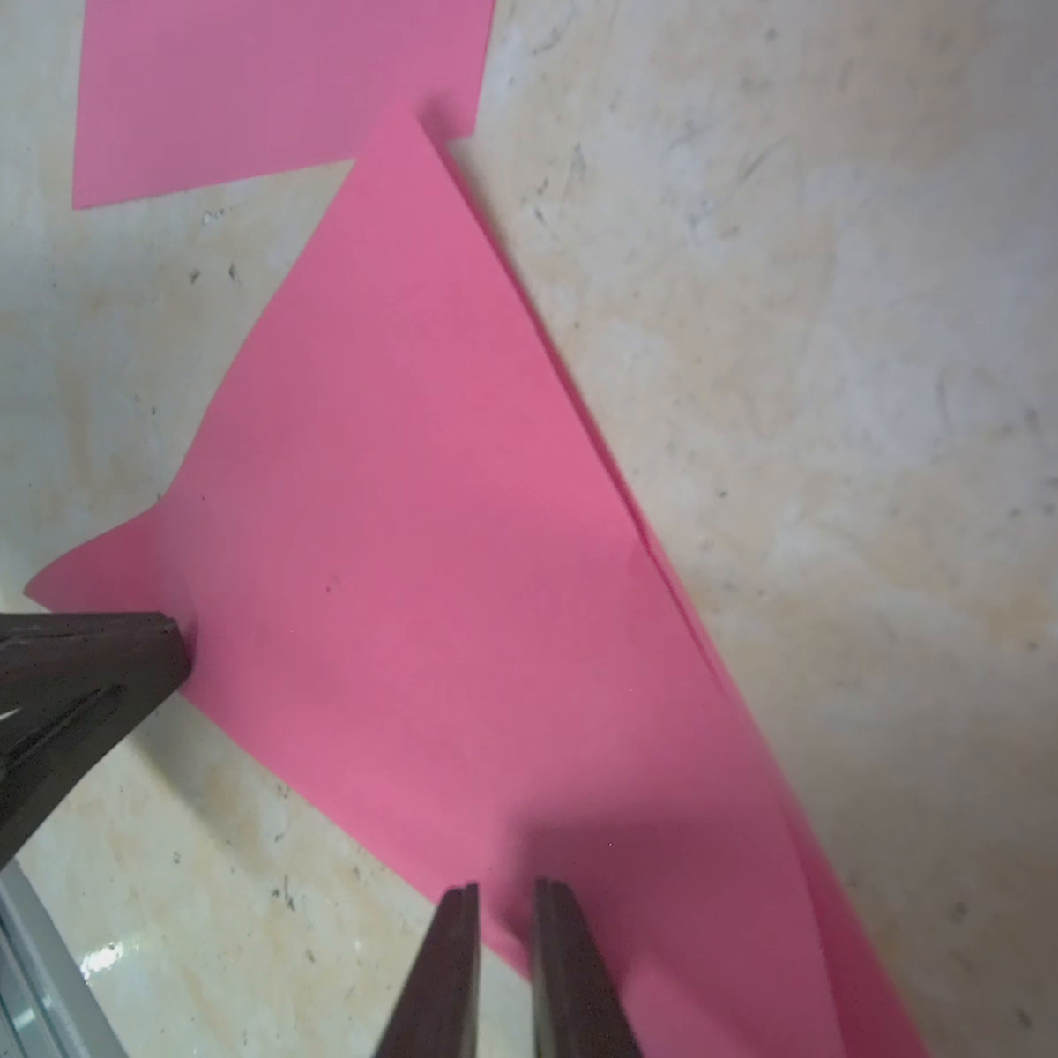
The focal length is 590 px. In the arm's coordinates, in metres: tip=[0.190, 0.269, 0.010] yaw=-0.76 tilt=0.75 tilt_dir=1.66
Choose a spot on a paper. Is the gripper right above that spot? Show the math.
Paper: at (396, 553)
Going straight down, the gripper lands at: (524, 891)
Error right in the picture ≈ -0.028 m
Error up in the picture ≈ 0.052 m
Picture right, in the arm's axes = (cos(yaw), sin(yaw)) = (cos(-0.76), sin(-0.76)) = (0.725, -0.689)
Picture up, in the arm's axes = (-sin(yaw), cos(yaw)) = (0.689, 0.725)
Move = error right × picture right + error up × picture up = -0.028 × (0.725, -0.689) + 0.052 × (0.689, 0.725) = (0.016, 0.057) m
Target = tip + move = (0.190, 0.269) + (0.016, 0.057) = (0.206, 0.326) m
Distance to move = √(0.016² + 0.057²) = 0.059 m
Lined up (within 0.02 m)? 0.059 ≥ 0.02, so no
